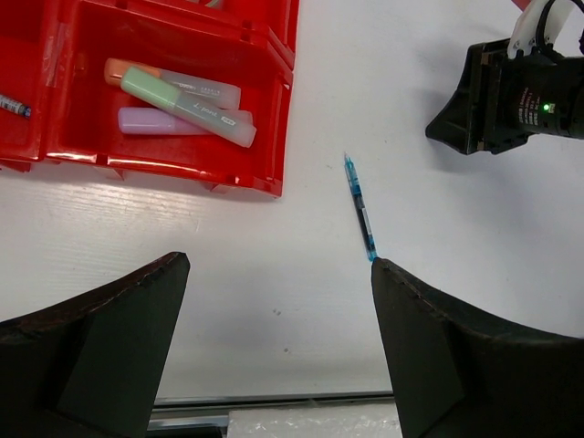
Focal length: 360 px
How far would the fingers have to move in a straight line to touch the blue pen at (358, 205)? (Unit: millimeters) Something like 252mm.
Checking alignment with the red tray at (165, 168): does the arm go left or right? Left, that's it.
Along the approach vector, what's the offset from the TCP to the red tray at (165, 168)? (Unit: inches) 4.2in or so.
